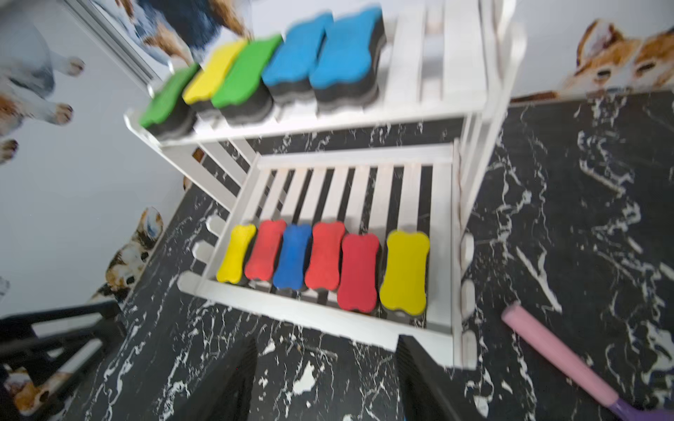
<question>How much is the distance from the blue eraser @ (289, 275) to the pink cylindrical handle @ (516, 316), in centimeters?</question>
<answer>26.5 cm</answer>
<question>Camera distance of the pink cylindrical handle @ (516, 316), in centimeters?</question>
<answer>27.3 cm</answer>
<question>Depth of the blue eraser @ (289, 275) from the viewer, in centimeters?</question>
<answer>25.1 cm</answer>
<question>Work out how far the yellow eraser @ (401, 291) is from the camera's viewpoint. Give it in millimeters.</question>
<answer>208 mm</answer>
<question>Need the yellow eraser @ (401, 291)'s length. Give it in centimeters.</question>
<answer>6.7 cm</answer>
